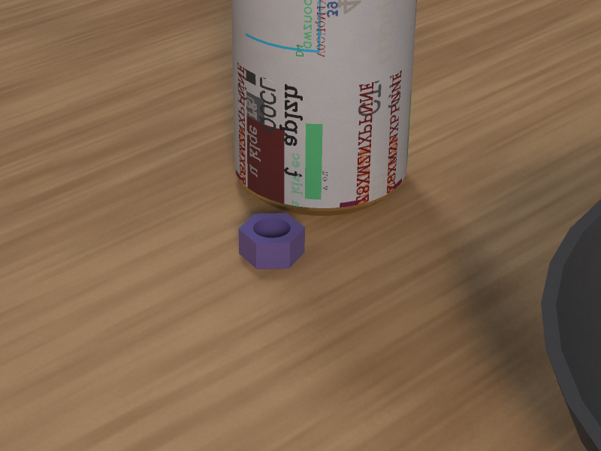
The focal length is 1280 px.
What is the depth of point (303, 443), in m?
0.291
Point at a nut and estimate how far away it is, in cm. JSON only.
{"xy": [271, 240], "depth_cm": 35.0}
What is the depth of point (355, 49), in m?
0.348
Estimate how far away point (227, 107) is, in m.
0.440
